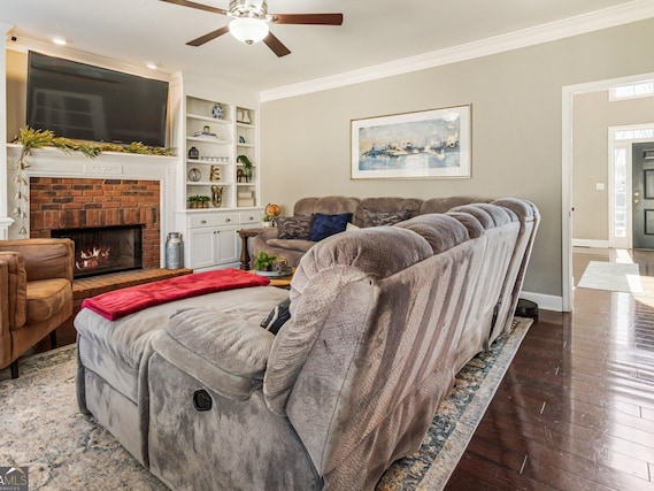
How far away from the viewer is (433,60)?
4504 millimetres

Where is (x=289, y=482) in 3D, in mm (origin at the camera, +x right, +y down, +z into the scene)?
(-104, 648, 1150)

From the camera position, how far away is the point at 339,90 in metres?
5.33

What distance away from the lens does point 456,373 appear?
7.90 feet

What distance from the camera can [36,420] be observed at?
6.51 ft

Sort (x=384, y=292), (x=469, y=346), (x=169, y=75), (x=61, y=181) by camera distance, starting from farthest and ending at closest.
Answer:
(x=169, y=75) → (x=61, y=181) → (x=469, y=346) → (x=384, y=292)

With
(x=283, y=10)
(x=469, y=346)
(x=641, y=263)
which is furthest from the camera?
(x=641, y=263)

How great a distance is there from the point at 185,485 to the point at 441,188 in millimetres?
3873

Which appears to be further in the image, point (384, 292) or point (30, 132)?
point (30, 132)

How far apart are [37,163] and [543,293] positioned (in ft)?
16.8

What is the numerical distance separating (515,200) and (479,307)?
2.89 ft

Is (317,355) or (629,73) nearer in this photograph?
(317,355)

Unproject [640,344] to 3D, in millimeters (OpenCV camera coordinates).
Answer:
(2263, 713, 3058)

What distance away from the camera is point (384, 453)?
4.67ft

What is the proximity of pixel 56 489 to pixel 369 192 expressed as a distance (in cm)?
420

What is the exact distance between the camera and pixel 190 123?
5662 millimetres

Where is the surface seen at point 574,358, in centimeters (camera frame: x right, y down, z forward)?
(164, 75, 282)

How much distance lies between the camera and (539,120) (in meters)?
3.95

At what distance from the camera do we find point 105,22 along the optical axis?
3686 mm

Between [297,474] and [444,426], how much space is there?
1057mm

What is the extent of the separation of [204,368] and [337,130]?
14.9ft

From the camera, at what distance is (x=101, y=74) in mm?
4484
